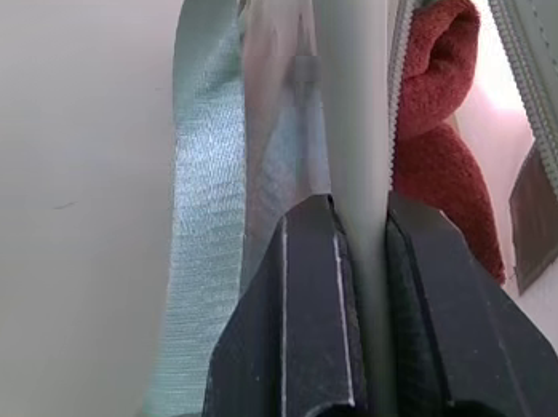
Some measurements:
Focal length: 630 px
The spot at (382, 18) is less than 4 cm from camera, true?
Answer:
No.
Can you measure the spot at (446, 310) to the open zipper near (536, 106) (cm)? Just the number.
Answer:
5.1
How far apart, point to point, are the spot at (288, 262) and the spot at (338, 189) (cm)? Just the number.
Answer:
1.5
